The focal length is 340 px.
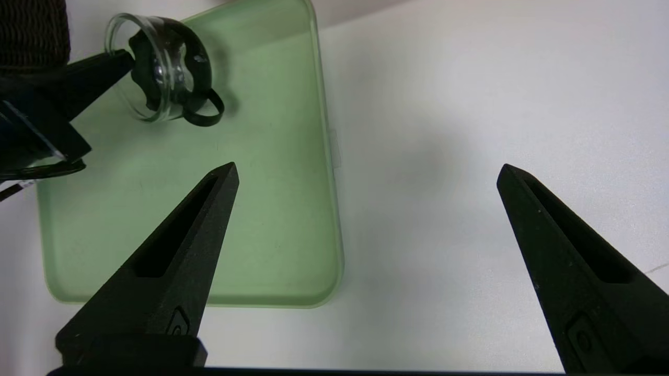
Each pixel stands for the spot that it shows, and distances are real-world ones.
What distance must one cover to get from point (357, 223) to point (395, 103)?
0.322 feet

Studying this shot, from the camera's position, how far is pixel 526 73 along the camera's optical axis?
227 mm

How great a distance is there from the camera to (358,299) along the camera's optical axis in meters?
0.271

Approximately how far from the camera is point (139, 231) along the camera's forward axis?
0.356m

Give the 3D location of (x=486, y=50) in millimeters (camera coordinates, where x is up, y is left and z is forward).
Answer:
(98, -104, 236)

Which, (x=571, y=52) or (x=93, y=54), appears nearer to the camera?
(x=571, y=52)

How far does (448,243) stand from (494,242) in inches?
1.20

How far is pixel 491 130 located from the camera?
9.28 inches

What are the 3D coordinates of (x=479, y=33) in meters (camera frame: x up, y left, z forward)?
(0.111, -0.100, 0.238)

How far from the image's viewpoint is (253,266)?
30.5cm

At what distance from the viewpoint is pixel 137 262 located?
7.4cm

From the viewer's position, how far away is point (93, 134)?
0.379 meters

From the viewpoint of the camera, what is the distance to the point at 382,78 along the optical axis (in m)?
0.263

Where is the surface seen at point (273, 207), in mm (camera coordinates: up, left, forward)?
(-15, 56, 296)

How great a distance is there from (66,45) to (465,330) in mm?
507

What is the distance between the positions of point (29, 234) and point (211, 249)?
1.614 feet

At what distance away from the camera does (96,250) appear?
1.249 feet

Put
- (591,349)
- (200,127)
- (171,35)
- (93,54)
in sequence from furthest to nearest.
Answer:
(93,54) > (200,127) > (171,35) > (591,349)

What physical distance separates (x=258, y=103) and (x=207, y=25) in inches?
3.76

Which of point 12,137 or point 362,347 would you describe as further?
point 362,347

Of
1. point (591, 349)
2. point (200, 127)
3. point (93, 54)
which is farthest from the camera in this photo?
point (93, 54)

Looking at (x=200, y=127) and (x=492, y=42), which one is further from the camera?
(x=200, y=127)

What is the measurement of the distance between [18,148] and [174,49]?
11.9 cm
